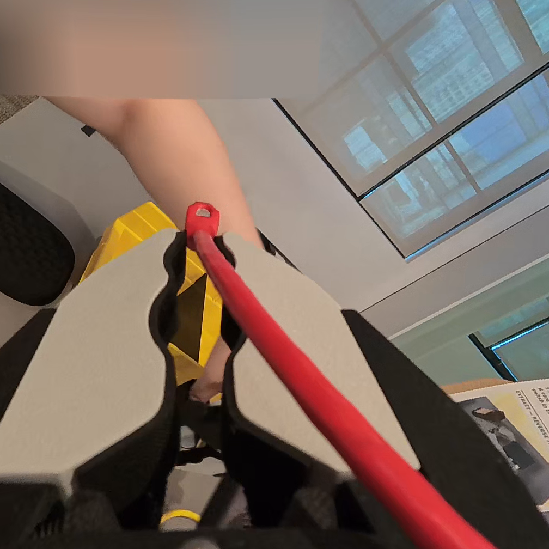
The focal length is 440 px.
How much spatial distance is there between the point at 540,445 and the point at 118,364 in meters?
0.557

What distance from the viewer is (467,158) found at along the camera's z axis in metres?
3.411

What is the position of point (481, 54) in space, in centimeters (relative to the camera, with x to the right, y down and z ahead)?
(126.5, -140.3, 299.0)

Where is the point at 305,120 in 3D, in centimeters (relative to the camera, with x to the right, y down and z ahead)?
(17.9, -107.8, 309.4)

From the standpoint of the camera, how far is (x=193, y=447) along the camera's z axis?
406 millimetres

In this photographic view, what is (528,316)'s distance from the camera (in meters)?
4.372

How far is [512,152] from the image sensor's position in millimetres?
3418

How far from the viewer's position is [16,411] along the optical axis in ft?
0.222

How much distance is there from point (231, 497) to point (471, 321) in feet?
12.304

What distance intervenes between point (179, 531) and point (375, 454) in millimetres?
27

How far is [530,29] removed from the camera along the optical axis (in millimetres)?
2931

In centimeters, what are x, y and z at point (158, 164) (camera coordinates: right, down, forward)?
(-11.5, -10.6, 40.5)

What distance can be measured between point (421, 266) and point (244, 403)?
12.870ft

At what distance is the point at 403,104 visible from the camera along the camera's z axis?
3.125 metres

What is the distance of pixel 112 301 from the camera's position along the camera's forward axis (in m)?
0.094

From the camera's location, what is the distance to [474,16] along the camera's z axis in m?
2.854
